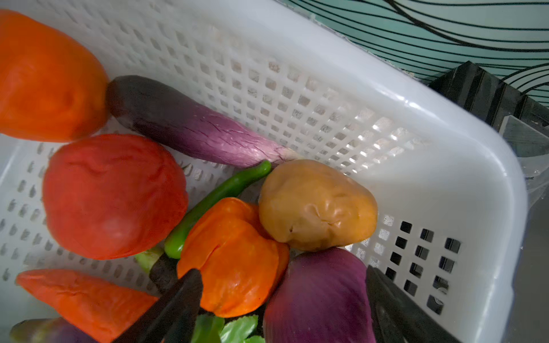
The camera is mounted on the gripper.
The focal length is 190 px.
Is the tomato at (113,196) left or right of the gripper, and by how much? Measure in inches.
About 3.5 inches to the left.
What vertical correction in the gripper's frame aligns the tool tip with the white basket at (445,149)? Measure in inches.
Move the gripper 2.0 inches up.
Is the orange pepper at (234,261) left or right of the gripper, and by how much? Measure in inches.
About 1.0 inches to the left.
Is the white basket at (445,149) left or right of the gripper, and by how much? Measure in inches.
About 3.4 inches to the right.
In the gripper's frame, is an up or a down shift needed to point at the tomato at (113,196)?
Shift up.
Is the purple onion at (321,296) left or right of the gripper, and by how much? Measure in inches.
About 0.8 inches to the right.
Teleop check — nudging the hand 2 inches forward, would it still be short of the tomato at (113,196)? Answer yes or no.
no
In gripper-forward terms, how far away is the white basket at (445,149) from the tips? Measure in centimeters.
Roughly 3.0 centimeters.
